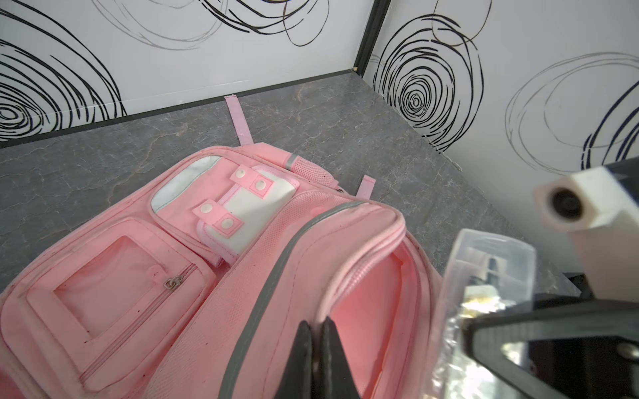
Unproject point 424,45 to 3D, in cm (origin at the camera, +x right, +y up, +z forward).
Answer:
(26.5, 36.5, 55.1)

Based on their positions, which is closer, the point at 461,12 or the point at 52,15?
the point at 52,15

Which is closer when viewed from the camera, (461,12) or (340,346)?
(340,346)

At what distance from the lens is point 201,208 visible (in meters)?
0.26

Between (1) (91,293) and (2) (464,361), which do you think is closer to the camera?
(2) (464,361)

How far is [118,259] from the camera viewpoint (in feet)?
0.76

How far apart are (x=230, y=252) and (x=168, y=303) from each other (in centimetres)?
6.6

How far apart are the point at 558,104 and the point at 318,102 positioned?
0.47 metres

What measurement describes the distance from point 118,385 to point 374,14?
2.630ft

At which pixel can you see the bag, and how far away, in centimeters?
[242, 241], 23.6 centimeters

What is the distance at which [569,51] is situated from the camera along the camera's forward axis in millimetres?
374

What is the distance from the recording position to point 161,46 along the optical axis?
0.40m

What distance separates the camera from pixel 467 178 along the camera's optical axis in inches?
22.72

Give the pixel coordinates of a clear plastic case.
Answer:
(491,262)

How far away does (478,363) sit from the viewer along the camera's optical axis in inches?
4.26

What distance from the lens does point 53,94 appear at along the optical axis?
1.199 feet

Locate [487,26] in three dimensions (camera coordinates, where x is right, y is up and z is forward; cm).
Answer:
(34.1, 33.2, 44.6)

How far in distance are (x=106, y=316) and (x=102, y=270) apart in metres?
0.05

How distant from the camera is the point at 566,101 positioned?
396 millimetres
